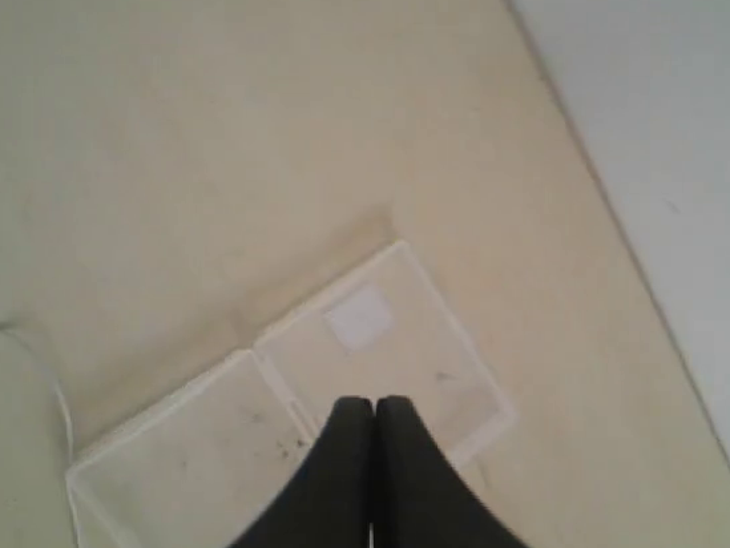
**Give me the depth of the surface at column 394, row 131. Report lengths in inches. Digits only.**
13.7

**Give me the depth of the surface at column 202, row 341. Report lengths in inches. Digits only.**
12.2

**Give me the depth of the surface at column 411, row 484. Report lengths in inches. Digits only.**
3.4

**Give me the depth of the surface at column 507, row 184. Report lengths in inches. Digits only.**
14.3

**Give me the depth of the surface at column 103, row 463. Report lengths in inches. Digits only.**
11.6

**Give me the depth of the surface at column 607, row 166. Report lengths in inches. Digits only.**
14.5

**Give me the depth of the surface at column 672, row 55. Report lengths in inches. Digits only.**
11.6

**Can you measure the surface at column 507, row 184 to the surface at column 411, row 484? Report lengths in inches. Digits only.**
11.7

